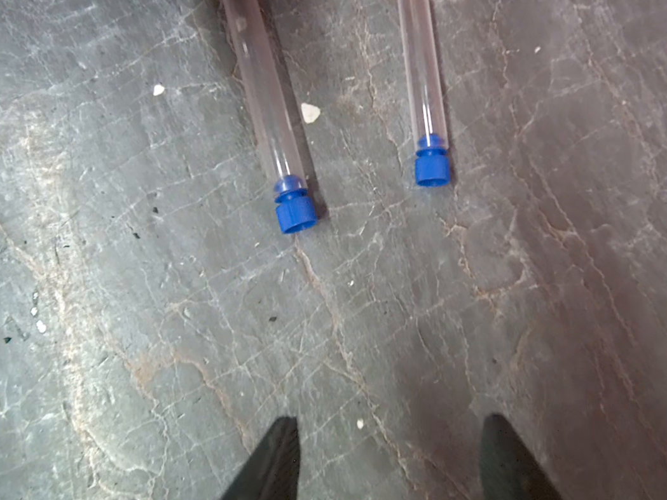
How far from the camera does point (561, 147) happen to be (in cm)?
20.0

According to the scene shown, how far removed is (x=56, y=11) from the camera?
18.5cm

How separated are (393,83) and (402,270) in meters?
0.082

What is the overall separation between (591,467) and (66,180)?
9.92 inches

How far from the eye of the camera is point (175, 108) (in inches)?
7.35

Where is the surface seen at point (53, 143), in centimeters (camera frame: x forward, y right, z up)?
(18.2, -11.0, 4.1)

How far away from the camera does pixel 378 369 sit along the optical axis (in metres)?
0.187

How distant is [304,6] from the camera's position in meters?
0.194

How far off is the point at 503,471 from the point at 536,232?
14.0 centimetres

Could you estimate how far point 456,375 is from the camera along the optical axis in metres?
0.190

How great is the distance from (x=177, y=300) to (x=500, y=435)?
13.5 centimetres

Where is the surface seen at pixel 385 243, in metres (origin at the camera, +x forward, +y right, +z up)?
(0.191, 0.024, 0.004)

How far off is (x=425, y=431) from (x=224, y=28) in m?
0.186

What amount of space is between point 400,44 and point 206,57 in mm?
89

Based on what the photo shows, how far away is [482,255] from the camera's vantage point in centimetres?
19.4

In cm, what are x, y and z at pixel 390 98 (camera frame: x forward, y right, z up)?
(19.5, 2.8, 6.7)

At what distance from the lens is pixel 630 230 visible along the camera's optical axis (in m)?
0.200

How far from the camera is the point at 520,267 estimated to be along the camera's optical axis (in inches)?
7.67
